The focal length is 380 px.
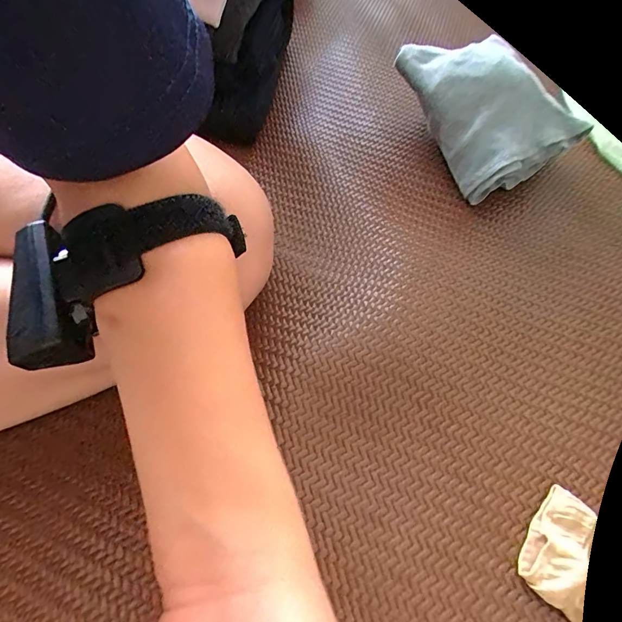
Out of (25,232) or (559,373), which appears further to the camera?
(559,373)

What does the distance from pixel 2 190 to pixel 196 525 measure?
22.4 cm

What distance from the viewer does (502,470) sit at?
0.252 metres

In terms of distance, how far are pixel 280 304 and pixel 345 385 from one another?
87 mm

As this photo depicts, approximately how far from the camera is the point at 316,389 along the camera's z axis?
0.855 feet

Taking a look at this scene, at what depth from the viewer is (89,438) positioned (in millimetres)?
248

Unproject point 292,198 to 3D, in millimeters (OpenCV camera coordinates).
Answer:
(-18, -109, 367)

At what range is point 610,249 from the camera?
1.190 feet

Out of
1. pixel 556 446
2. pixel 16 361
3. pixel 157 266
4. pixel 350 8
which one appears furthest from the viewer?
pixel 350 8

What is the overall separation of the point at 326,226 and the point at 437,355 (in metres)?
0.152

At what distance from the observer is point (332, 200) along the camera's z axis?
36.3 centimetres

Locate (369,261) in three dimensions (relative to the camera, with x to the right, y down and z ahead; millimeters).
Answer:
(50, -42, 324)

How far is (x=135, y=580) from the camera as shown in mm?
207

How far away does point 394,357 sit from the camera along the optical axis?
0.903ft

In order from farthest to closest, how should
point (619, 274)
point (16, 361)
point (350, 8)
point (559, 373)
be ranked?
1. point (350, 8)
2. point (619, 274)
3. point (559, 373)
4. point (16, 361)

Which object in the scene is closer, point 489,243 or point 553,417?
point 553,417

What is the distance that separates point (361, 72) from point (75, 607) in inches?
23.14

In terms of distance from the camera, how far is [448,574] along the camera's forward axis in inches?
8.66

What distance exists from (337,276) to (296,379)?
0.101m

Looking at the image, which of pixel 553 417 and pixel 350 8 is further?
pixel 350 8

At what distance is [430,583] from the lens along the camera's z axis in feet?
0.711

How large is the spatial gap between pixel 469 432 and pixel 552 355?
0.102 meters

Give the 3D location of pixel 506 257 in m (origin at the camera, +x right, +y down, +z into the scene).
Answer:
(0.179, -0.049, 0.348)
